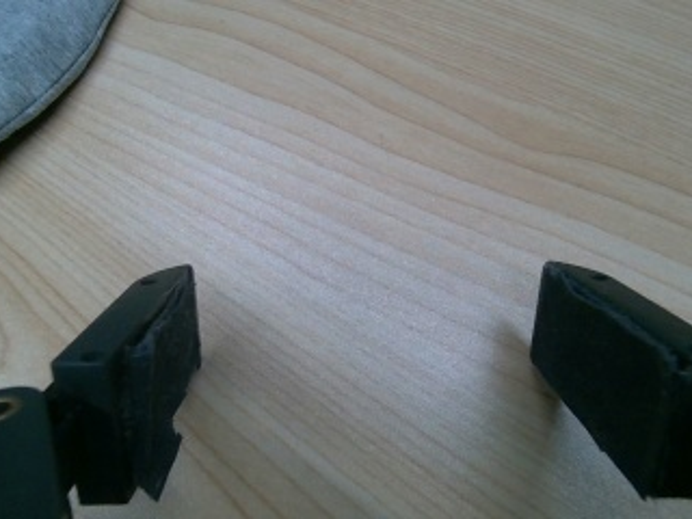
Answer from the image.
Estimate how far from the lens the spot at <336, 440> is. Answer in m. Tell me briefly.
The camera is separated from the spot at <336, 440> by 0.094 m.

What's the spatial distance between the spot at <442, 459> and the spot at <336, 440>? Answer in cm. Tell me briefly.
The distance of the spot at <442, 459> from the spot at <336, 440> is about 2.1 cm.

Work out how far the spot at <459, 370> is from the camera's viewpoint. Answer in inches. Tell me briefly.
Seen from the camera, the spot at <459, 370> lies at a depth of 4.0 in.

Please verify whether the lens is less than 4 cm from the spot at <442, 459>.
No

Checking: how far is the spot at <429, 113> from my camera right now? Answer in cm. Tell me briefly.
The camera is separated from the spot at <429, 113> by 14.0 cm.

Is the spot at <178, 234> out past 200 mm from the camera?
No

